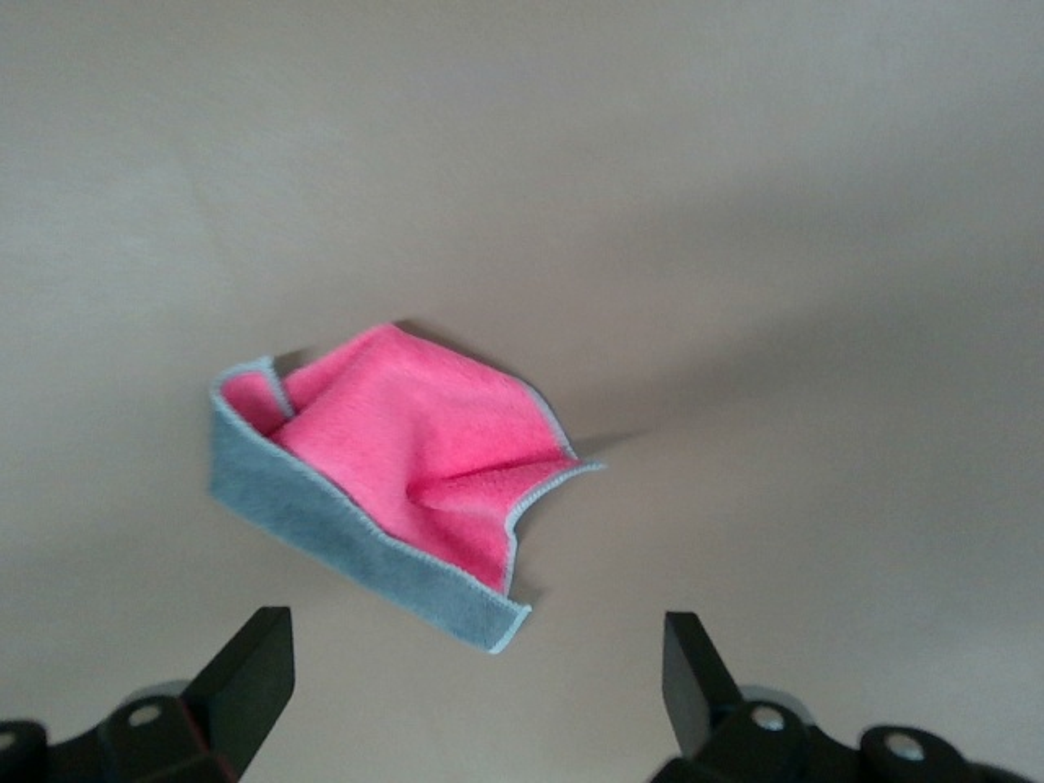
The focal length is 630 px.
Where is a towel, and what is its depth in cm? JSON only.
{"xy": [397, 457], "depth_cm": 32.8}
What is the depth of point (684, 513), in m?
0.361
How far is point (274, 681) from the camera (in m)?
0.139
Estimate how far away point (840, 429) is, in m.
0.347
